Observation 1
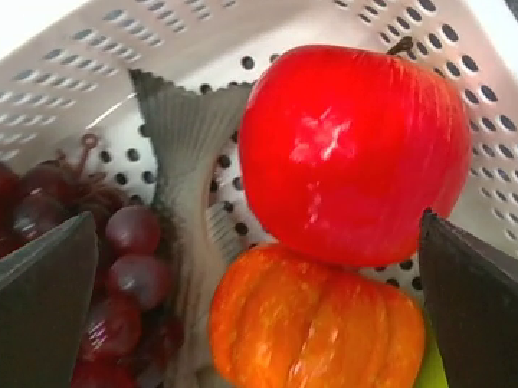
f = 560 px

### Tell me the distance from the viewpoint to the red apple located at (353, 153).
Approx. 6.6in

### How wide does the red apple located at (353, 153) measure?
Approx. 3.0in

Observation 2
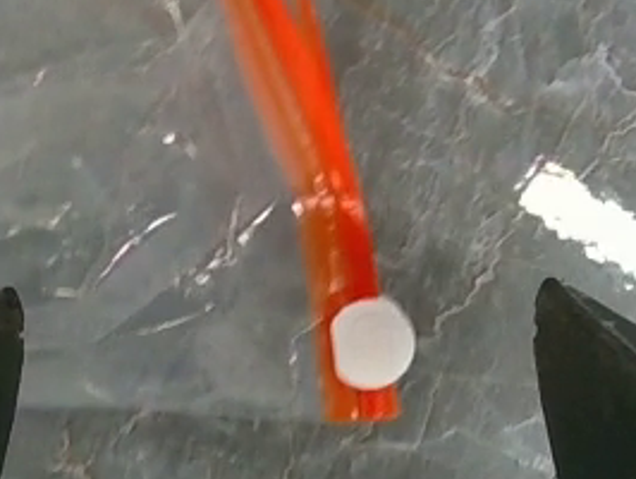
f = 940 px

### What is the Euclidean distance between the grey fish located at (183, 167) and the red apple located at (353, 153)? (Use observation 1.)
Approx. 3.5in

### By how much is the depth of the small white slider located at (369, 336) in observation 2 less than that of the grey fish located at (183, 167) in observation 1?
2.6in

